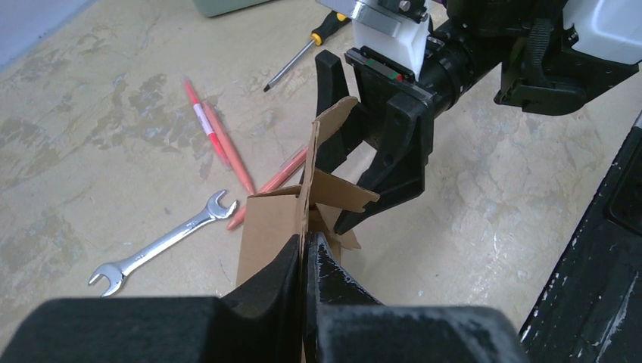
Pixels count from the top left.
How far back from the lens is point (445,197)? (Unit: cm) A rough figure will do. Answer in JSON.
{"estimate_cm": 37}

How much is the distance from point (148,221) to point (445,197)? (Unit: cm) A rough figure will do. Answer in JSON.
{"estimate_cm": 34}

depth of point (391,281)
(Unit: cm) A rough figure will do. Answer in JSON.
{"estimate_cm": 34}

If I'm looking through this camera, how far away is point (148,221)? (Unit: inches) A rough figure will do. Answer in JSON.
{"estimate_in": 14}

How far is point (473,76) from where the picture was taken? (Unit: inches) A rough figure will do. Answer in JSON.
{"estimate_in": 10}

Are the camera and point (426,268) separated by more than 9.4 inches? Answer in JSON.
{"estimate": true}

